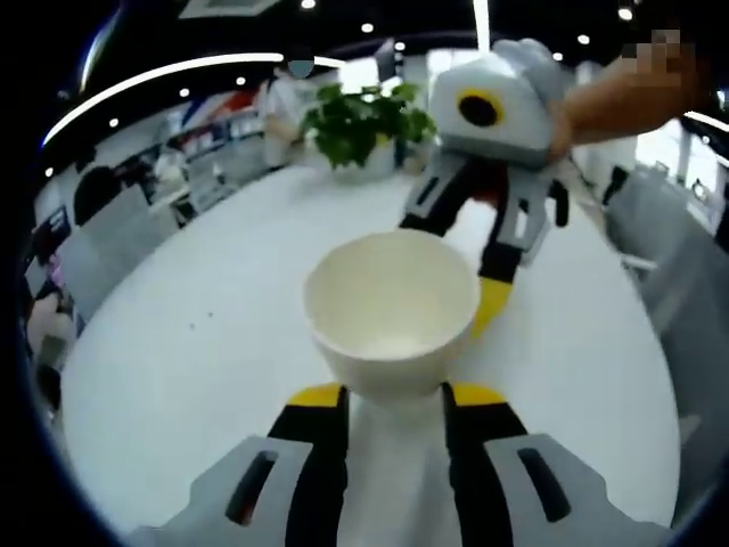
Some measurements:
- viewer distance to point <545, 414>: 0.14 m.
- depth of point <304, 331>: 0.24 m.
- point <496, 140>/point <231, 427> closer to camera: Point <496, 140>.
- est. distance point <231, 427> to point <214, 403>: 0.04 m.
- point <448, 140> observed depth: 0.14 m.
- 3D distance between point <455, 109> and point <496, 140>: 0.03 m.
- farther from viewpoint point <455, 109> vs point <214, 403>: Point <214, 403>.
